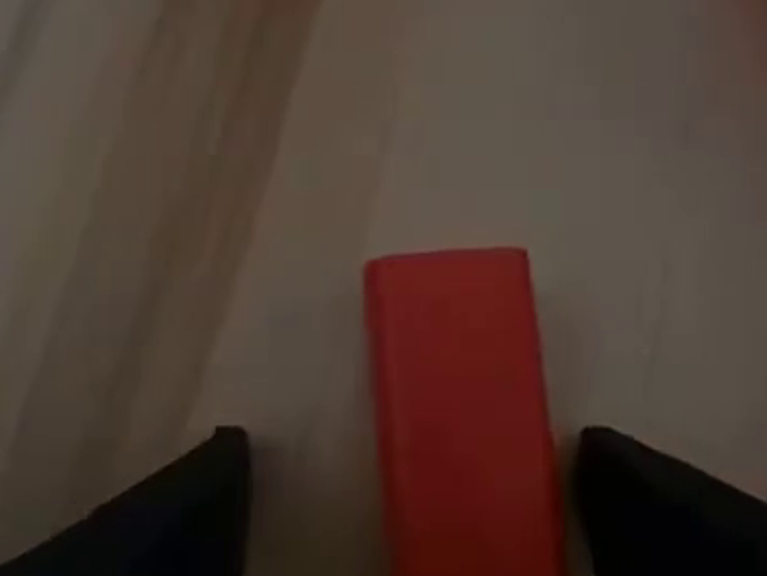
**In which direction and by how much should the end effector translate sideways to align with the red bar, in inches?**
0.1 to the right

